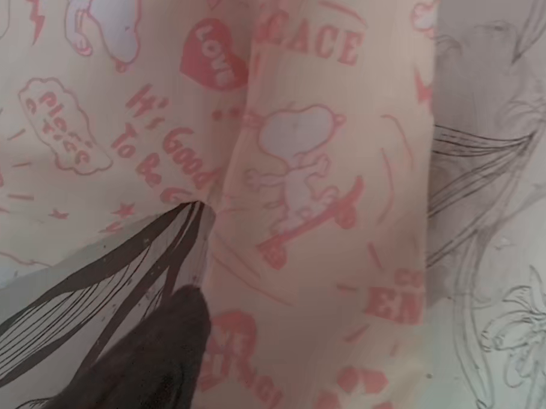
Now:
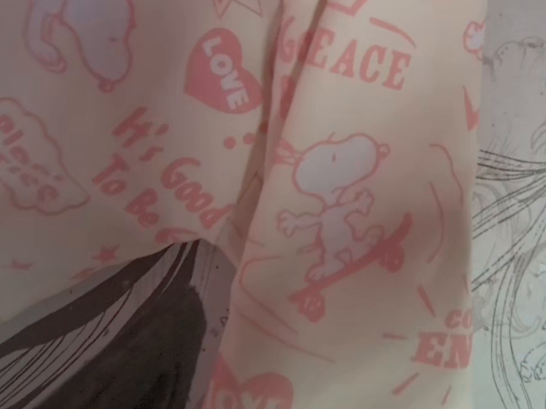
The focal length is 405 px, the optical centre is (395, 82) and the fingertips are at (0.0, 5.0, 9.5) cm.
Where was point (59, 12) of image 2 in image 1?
[87, 7]
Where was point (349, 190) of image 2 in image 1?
[309, 154]
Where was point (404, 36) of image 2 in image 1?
[355, 17]
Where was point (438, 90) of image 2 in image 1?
[389, 66]
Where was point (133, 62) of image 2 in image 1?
[141, 46]
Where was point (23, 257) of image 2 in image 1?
[62, 208]
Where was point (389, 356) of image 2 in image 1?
[342, 305]
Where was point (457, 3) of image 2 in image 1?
out of view
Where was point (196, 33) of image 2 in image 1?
[191, 22]
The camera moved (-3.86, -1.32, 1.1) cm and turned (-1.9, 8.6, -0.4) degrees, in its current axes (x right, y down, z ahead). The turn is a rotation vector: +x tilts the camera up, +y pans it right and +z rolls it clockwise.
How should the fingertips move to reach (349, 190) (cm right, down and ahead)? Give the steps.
In image 1: (309, 154)
Lens distortion: small
With the camera's turn undone = (309, 154) rotated by (1.9, -8.6, 0.4) degrees = (243, 142)
Shift in x = 243 - 349 = -106 px
Pixels from centre = 243 - 395 = -152 px
Depth = (focal length × move right - pixels from centre × move ahead) / shift = (405 × (-3.86) - (-152) × 1.1) / (-106) = (-1563.3 - (-167.2)) / (-106) = -1396.1 / (-106) = 13.2 cm
Right of the camera ≈ -1.5 cm
Down from the camera ≈ 3.3 cm
From the fingertips = (right, down, depth) - fingertips = (-1.5, 3.3, 13.2) - (0.0, 5.0, 9.5) = (-1.5, -1.7, 3.7) cm
Between the fingers? no
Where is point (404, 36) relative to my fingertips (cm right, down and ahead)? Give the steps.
In image 1: (355, 17)
Lens distortion: small
With the camera's turn undone = (355, 17) rotated by (1.9, -8.6, 0.4) degrees = (292, 1)
Shift in x = 292 - 404 = -112 px
Pixels from centre = 292 - 395 = -103 px
Depth = (focal length × move right - pixels from centre × move ahead) / shift = (405 × (-3.86) - (-103) × 1.1) / (-112) = (-1563.3 - (-113.3)) / (-112) = -1450 / (-112) = 12.9 cm
Right of the camera = (x - centre x) × depth / focal length = (404 - 395) × 12.9 / 405 = 0.3 cm
Down from the camera = (y - centre y) × depth / focal length = (36 - 82) × 12.9 / 405 = -1.5 cm
From the fingertips = (right, down, depth) - fingertips = (0.3, -1.5, 12.9) - (0.0, 5.0, 9.5) = (0.3, -6.5, 3.4) cm
Between the fingers? no
